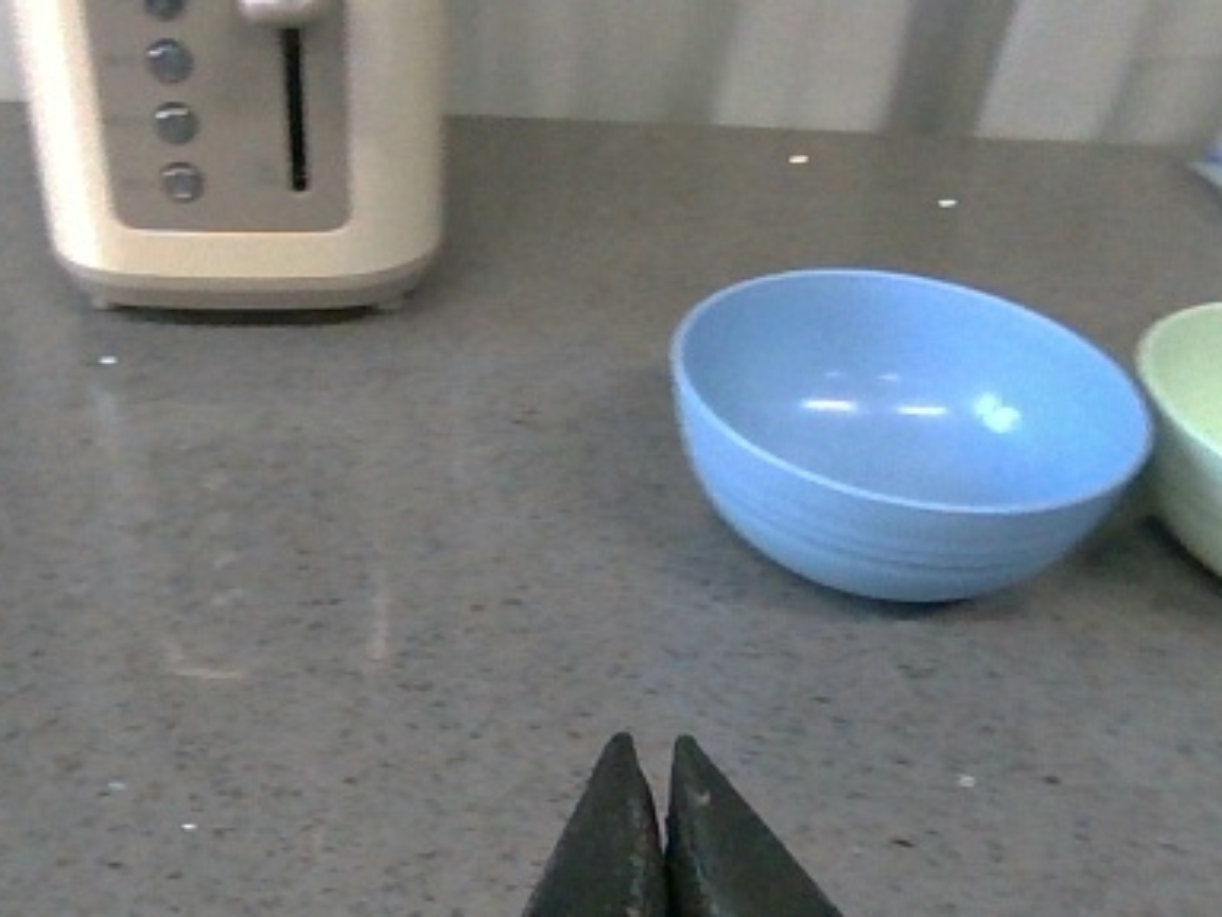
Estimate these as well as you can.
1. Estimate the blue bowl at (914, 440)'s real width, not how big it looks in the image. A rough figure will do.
130 millimetres
